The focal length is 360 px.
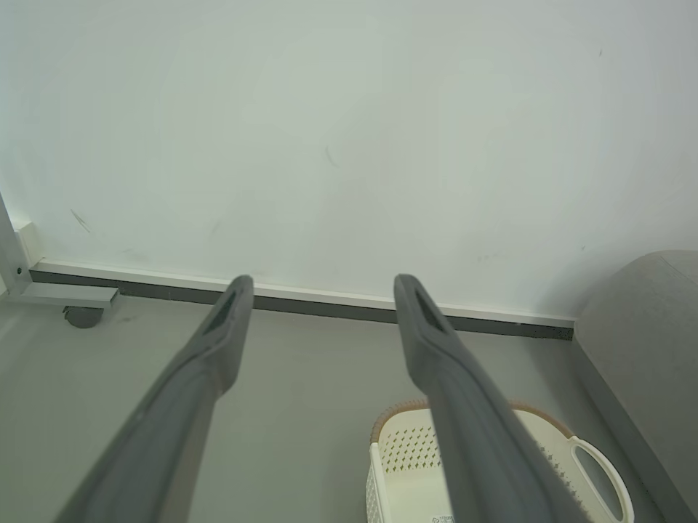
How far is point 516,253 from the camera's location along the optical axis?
0.800m

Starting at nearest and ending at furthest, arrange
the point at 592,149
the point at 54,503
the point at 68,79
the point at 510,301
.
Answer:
the point at 54,503 < the point at 68,79 < the point at 592,149 < the point at 510,301

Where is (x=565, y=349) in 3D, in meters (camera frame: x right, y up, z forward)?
(0.544, -0.223, 0.908)

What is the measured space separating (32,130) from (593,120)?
1018 mm

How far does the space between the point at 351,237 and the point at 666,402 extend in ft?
1.964

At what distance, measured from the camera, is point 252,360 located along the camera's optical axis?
0.698 metres

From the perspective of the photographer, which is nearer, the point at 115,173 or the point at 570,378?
the point at 115,173

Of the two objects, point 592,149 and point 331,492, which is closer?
point 331,492

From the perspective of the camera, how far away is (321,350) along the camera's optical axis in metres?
0.759

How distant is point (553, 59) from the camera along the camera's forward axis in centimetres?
61.1

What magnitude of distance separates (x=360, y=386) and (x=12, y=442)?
0.592 m

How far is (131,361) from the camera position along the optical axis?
63.3cm

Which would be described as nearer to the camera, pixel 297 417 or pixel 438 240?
pixel 297 417

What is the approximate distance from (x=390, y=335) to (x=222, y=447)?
1.454 feet

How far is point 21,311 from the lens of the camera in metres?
0.663

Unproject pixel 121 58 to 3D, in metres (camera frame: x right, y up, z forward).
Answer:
(-0.371, 0.334, 0.543)

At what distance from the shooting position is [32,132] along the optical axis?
0.581 meters

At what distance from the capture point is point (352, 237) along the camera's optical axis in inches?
29.38

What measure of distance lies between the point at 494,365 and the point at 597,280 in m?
0.315

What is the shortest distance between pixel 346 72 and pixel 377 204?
0.795 ft

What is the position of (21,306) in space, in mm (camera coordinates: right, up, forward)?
(-698, -95, 670)

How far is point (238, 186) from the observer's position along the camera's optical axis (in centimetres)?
66.8

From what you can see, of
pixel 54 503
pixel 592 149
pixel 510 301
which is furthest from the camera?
pixel 510 301
